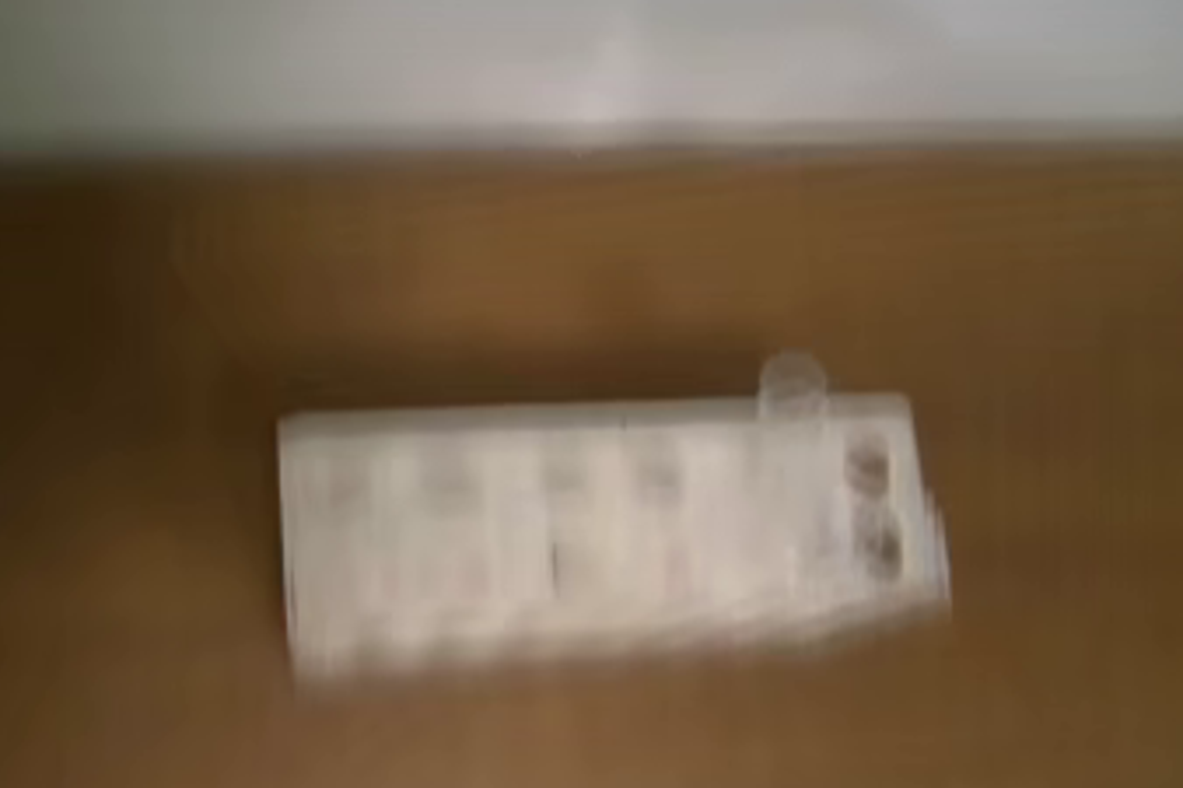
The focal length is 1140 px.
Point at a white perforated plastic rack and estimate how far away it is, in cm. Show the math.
Position in the image: (708, 523)
Opposite edges: (285, 556), (921, 485)
Size in pixels = sqrt((921 - 285)^2 + (556 - 485)^2) = 640 px
Real size ≈ 17.7 cm
Depth = focal length * real size / size in pixels = 1140 * 17.7 / 640 = 31.5 cm
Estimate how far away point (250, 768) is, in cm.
36.2
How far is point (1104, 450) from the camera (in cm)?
43.4
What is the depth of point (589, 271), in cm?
41.7
